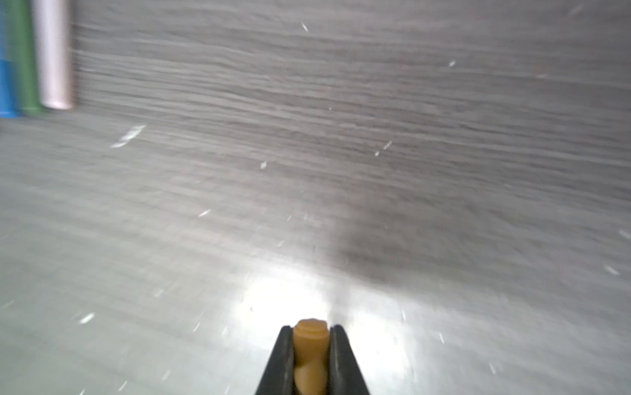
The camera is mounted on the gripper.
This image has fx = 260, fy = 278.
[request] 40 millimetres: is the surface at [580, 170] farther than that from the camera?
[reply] Yes.
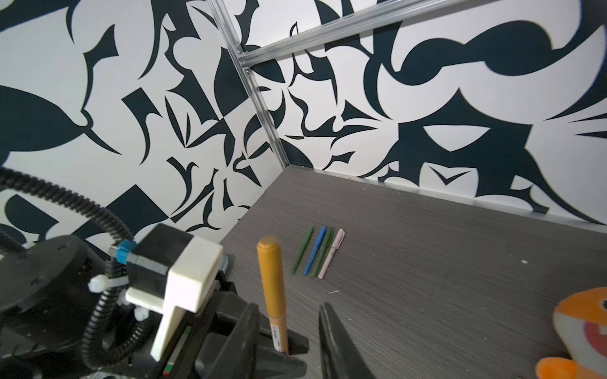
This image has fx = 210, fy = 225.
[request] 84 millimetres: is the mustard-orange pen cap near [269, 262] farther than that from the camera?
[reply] Yes.
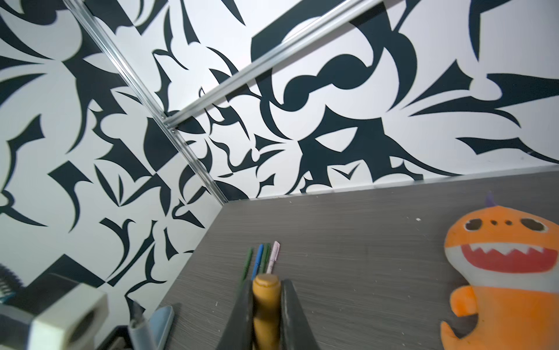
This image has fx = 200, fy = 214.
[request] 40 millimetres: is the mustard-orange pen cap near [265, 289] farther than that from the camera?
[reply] Yes.
